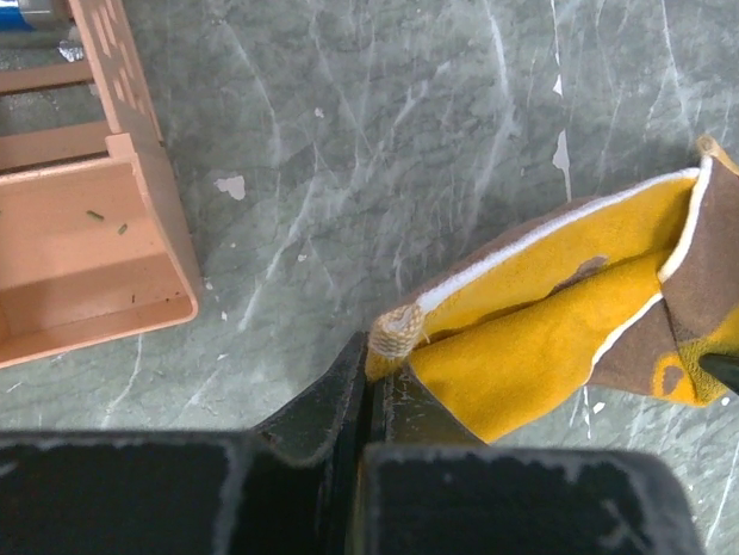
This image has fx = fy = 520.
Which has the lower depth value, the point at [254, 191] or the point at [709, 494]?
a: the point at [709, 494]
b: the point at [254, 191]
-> b: the point at [254, 191]
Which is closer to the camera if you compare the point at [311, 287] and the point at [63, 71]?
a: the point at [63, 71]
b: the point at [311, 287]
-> a: the point at [63, 71]
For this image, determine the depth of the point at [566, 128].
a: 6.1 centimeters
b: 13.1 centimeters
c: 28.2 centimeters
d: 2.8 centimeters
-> c: 28.2 centimeters
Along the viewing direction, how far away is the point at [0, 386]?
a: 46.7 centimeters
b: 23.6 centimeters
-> b: 23.6 centimeters
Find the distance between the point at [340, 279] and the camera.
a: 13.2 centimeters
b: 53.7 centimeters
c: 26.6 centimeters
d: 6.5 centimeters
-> c: 26.6 centimeters
